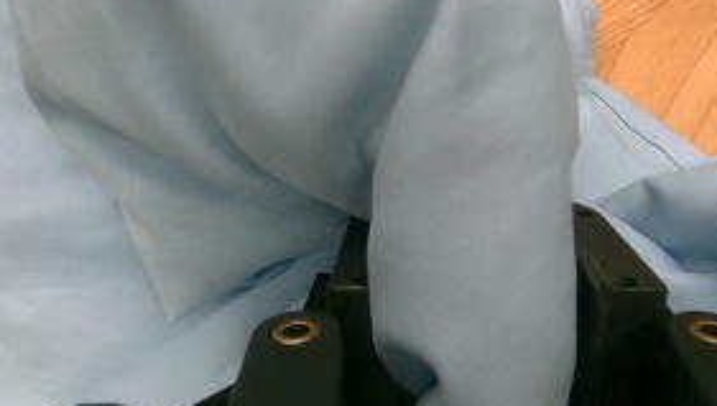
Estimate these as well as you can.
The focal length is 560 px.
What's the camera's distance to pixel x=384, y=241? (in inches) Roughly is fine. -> Looks like 3 inches.
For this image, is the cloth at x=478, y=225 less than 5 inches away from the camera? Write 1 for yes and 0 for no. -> 1
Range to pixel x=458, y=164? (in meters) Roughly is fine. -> Its depth is about 0.07 meters.
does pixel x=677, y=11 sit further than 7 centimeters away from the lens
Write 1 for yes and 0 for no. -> 1
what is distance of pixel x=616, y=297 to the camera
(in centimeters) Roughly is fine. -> About 7 centimeters.
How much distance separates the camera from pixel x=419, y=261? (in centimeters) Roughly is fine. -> About 7 centimeters from the camera.
